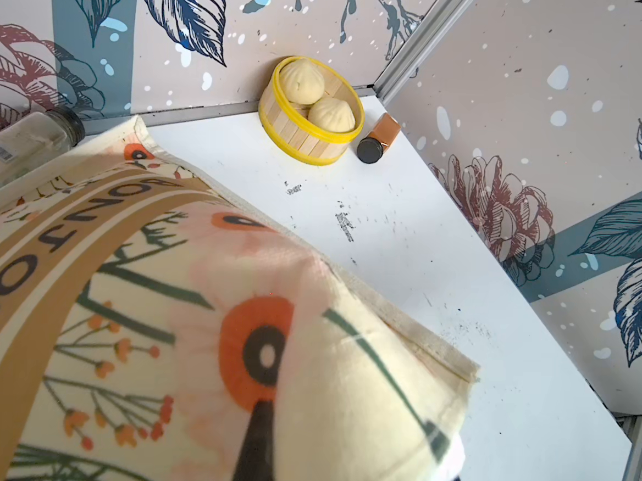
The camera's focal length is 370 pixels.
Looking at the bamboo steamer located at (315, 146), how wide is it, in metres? 0.150 metres
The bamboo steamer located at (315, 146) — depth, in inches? 22.1 inches
